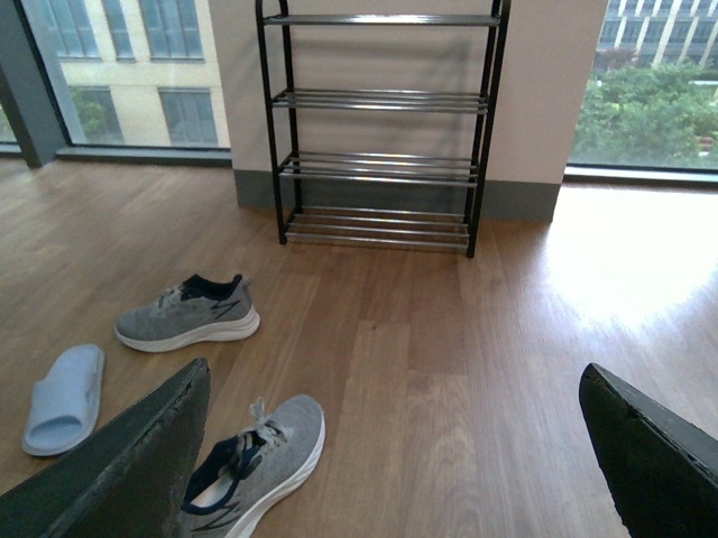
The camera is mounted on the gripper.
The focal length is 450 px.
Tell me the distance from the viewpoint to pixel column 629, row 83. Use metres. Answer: 1.50 m or so.
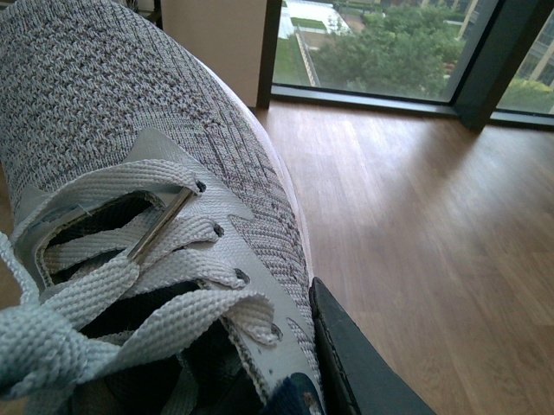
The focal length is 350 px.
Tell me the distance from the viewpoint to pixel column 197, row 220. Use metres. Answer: 0.08 m or so.
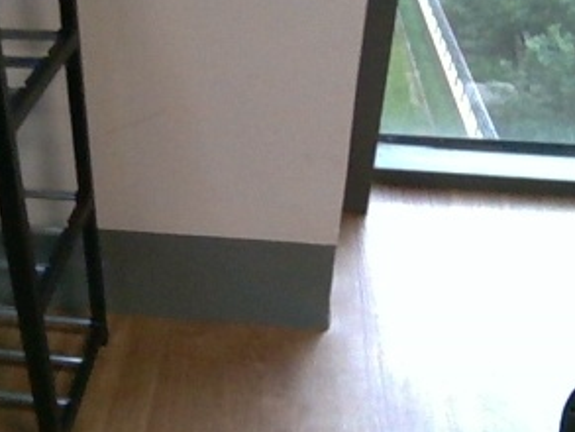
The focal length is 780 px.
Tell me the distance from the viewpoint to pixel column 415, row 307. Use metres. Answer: 0.95 m or so.
